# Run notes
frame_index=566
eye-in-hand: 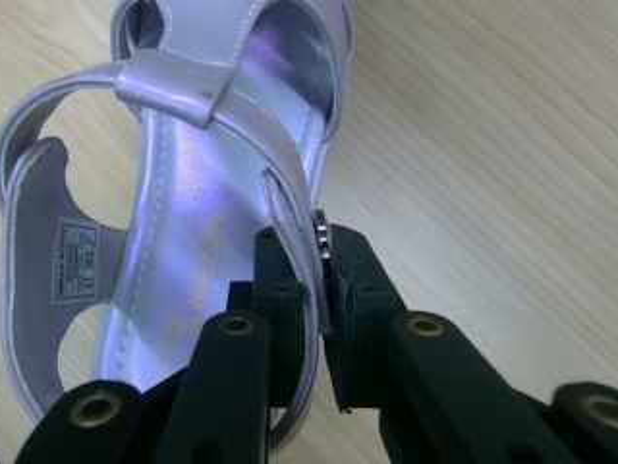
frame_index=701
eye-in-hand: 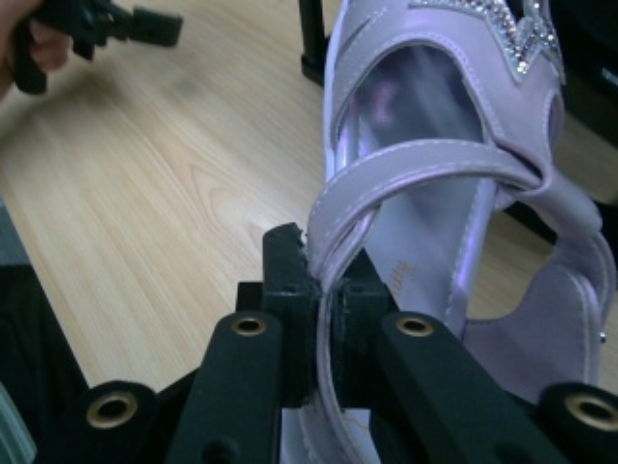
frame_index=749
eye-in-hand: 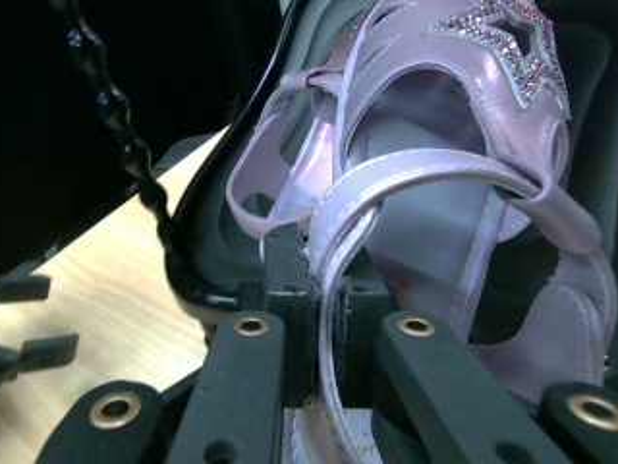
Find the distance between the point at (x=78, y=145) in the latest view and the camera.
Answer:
121.4 centimetres
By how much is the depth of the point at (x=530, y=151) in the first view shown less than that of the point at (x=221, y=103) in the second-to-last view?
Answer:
15.0 centimetres
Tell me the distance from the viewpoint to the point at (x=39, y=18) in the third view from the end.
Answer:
16.4 centimetres
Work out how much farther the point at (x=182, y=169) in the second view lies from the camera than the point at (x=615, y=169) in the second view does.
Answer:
4.0 centimetres
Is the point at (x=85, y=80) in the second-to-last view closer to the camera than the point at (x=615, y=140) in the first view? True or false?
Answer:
false
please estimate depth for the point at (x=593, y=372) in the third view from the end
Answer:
17.1 centimetres
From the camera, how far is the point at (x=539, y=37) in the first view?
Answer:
18.4 centimetres
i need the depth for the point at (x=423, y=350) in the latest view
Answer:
6.8 centimetres
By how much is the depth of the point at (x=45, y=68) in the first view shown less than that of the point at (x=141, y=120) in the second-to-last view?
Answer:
16.6 centimetres
